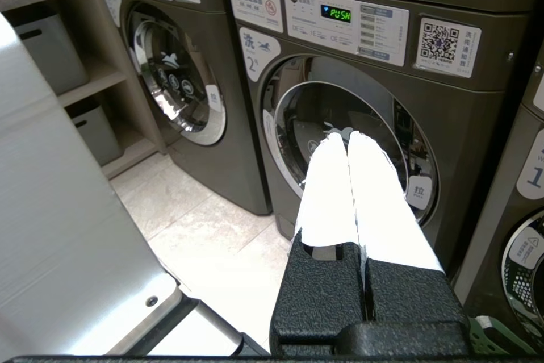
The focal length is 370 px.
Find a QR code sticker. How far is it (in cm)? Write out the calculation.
Location: (439, 38)
Edge pixels: (421, 39), (456, 46)
Apparent size = √((456 − 421)² + (46 − 39)²) = 36 px
Actual size ≈ 6.0 cm
Distance = focal length × actual size ÷ apparent size = 370 × 6.0 ÷ 36 = 61.7 cm
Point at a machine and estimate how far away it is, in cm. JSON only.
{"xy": [167, 4], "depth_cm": 107.7}
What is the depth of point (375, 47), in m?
0.696
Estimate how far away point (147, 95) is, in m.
1.541
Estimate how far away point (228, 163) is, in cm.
144.4
